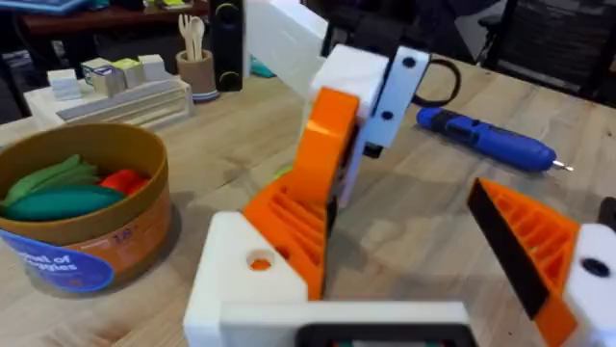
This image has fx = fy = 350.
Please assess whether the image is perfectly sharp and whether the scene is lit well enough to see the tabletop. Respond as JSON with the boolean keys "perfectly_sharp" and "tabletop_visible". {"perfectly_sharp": false, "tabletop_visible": true}
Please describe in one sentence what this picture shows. A white and orange robotic gripper is positioned over a light wooden table that holds a round tub of colourful items, a blue pen-shaped tool and, further back, a small cup of wooden utensils.
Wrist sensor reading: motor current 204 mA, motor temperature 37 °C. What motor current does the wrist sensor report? The wrist sensor reports a motor current of 204 mA.
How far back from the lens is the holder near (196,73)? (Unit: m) Approx. 0.57 meters.
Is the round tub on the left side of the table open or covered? Open
